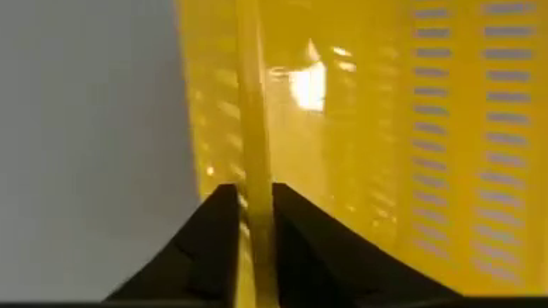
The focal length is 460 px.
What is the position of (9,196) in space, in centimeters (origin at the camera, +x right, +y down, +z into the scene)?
(-10.8, 1.8, 17.5)

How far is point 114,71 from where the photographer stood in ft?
0.631

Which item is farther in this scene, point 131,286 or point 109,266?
point 109,266

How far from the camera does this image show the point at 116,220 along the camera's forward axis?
188 mm

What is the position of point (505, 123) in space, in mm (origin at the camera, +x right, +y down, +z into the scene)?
(88, -12, 187)

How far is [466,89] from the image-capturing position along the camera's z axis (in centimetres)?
19.0

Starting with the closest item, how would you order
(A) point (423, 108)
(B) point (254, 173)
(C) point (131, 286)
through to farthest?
(C) point (131, 286), (B) point (254, 173), (A) point (423, 108)

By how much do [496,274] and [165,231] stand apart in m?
0.136

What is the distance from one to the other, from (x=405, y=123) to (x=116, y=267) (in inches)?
5.39

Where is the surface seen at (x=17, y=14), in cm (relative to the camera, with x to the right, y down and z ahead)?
(-11.0, -6.0, 18.1)

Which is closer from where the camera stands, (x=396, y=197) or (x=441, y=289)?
(x=441, y=289)

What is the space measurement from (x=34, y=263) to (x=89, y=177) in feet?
0.134

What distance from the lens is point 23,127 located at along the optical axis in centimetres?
17.8

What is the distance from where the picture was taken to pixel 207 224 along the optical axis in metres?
0.081

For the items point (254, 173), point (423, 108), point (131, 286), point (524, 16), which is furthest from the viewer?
point (423, 108)

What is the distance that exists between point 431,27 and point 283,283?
5.46 inches

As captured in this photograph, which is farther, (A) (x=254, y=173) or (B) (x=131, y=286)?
(A) (x=254, y=173)

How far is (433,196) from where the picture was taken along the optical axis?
0.204 metres

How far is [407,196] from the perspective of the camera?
8.12 inches

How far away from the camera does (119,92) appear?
0.192 metres

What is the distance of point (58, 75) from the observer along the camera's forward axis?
0.185 metres

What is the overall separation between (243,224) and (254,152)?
0.015 meters

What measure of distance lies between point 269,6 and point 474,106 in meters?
0.090
